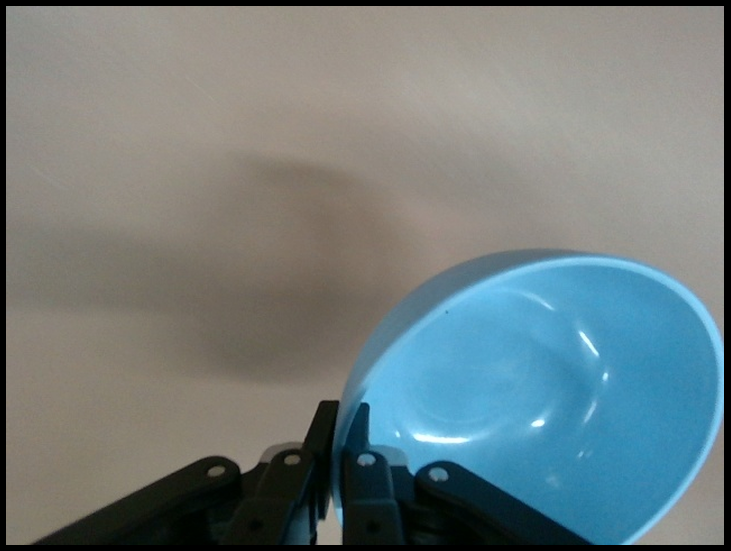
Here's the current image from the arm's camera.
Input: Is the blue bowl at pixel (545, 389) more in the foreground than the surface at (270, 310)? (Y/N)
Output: Y.
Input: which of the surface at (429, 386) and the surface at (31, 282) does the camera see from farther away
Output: The surface at (31, 282).
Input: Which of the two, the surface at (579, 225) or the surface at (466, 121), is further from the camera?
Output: The surface at (579, 225).
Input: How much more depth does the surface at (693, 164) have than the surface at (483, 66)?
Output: About 5.3 centimeters.
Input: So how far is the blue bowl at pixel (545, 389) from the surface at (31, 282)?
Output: About 25.4 centimeters.
